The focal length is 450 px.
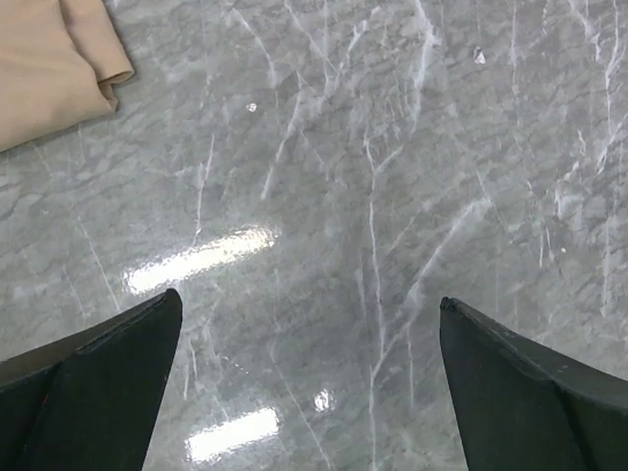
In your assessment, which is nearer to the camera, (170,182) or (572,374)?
(572,374)

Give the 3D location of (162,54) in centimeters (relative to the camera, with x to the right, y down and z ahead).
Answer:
(-10.9, -12.9, 32.9)

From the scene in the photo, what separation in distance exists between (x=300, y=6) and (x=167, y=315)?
0.281 m

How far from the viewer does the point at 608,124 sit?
0.347 meters

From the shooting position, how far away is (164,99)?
1.073ft

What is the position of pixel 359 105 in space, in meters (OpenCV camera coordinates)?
(0.034, -0.096, 0.336)

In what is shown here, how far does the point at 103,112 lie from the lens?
30.9 cm

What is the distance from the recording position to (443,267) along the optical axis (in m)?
0.330

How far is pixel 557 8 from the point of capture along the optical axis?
35.2cm

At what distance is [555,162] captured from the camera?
1.123 ft

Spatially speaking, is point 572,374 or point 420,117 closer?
point 572,374

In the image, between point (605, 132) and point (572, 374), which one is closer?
point (572, 374)

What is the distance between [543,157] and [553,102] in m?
0.045

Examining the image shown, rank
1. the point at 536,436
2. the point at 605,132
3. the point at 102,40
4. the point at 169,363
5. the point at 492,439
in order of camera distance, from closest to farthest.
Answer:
the point at 536,436 → the point at 492,439 → the point at 169,363 → the point at 102,40 → the point at 605,132

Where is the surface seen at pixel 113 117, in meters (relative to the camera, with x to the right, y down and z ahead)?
(-0.141, -0.083, 0.324)

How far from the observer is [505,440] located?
0.092 meters

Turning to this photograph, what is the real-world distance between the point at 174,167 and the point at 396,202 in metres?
0.161

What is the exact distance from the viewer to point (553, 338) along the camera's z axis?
0.332 meters

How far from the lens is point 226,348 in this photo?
1.038ft

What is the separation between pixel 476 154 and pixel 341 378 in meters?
0.194

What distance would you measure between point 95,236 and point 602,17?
419mm

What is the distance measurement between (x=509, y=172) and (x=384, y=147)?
9.8 centimetres

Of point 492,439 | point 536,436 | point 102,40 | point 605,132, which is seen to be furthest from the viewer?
point 605,132
